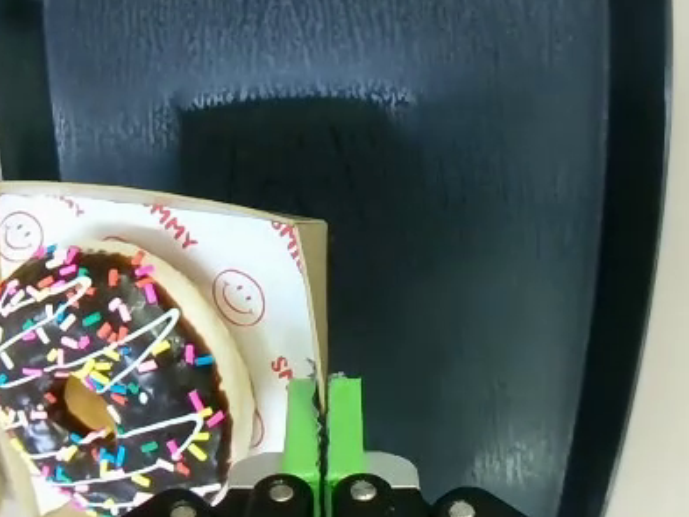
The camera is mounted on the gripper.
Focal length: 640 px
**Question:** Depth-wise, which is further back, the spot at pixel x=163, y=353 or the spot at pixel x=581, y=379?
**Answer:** It would be the spot at pixel x=581, y=379.

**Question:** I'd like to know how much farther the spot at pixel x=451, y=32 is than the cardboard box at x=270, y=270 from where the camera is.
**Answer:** Depth difference is 0.083m.

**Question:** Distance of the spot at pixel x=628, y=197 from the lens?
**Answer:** The camera is 0.242m from the spot at pixel x=628, y=197.

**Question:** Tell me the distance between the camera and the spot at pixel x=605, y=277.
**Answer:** Roughly 0.262m.

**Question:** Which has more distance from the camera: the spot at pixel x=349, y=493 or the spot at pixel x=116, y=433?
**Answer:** Looks like the spot at pixel x=116, y=433.

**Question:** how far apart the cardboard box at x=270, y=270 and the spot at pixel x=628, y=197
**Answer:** I'd say 0.162m.

